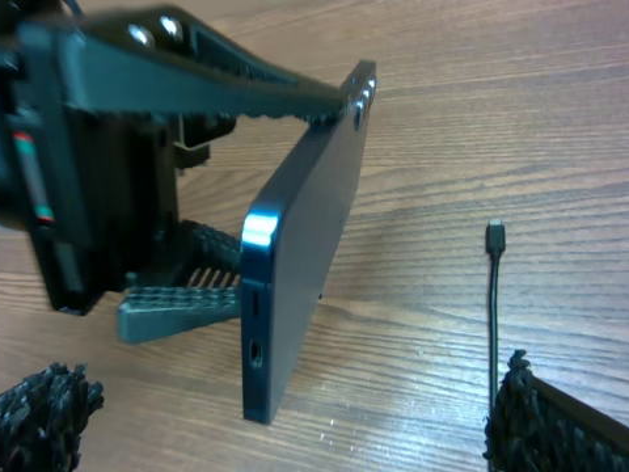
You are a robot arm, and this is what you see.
1. Estimate the true distance between the charger near 494,308 and pixel 452,89. Round it.
~21 cm
2. Estimate the true distance between pixel 596,85 and pixel 437,218. Round it.
~17 cm
3. Estimate the true distance between pixel 349,143 and pixel 216,106. Round it.
~6 cm
